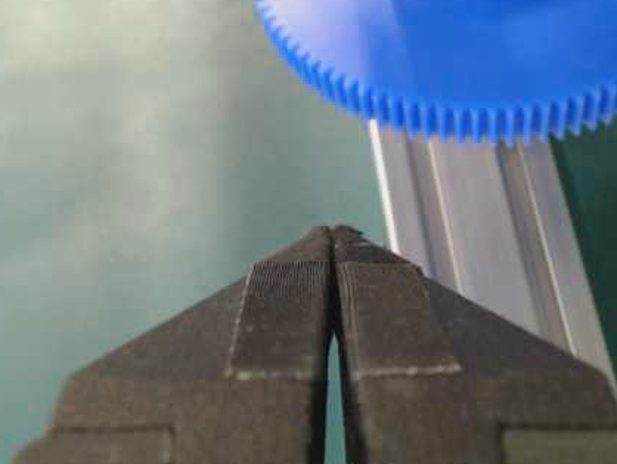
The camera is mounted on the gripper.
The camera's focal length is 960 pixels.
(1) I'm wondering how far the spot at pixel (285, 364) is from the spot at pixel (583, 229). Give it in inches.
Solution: My estimate is 10.1 in.
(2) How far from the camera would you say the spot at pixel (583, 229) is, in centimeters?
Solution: 33.5 cm from the camera.
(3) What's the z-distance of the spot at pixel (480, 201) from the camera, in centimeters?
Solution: It's 32.7 cm away.
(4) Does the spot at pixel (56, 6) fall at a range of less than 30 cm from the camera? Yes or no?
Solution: no
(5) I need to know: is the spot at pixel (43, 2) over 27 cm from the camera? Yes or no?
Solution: yes
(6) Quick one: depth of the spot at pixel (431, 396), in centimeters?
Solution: I'd estimate 9.0 cm.
